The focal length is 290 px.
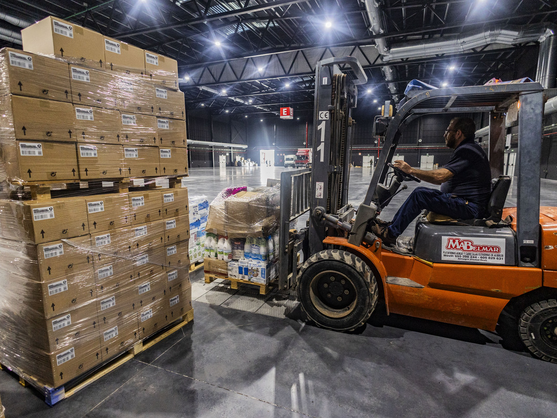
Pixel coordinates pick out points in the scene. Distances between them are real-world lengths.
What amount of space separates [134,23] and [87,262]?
14.7 m

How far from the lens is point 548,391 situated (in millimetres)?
2264

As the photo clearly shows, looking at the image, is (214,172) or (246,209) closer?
(246,209)

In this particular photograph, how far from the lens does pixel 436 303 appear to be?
2.84 metres

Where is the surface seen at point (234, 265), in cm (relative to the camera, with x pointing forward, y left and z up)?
(401, 60, -76)

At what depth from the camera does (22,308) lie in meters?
2.29

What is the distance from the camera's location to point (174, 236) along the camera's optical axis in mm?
3212

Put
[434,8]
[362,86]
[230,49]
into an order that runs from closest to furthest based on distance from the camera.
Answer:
[434,8]
[230,49]
[362,86]

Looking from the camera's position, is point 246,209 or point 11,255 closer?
point 11,255

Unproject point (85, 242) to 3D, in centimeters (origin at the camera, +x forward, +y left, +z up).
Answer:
(239, 153, -26)

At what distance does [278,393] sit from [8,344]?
2252 mm

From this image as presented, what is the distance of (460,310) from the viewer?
2773mm

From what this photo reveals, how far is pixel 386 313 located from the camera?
139 inches

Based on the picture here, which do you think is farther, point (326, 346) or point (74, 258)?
point (326, 346)

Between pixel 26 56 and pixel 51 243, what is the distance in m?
1.29

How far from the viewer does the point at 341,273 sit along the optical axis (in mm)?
3049

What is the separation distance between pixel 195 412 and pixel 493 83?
3.65 m

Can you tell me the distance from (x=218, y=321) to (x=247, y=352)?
2.34 ft

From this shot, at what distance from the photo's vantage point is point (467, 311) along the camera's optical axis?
9.03ft

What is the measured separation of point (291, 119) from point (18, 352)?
145 feet

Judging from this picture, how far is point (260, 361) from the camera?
8.76 ft

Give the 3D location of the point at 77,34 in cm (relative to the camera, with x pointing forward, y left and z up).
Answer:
(238, 158, 138)

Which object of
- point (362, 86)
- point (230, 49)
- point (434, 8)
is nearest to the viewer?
point (434, 8)
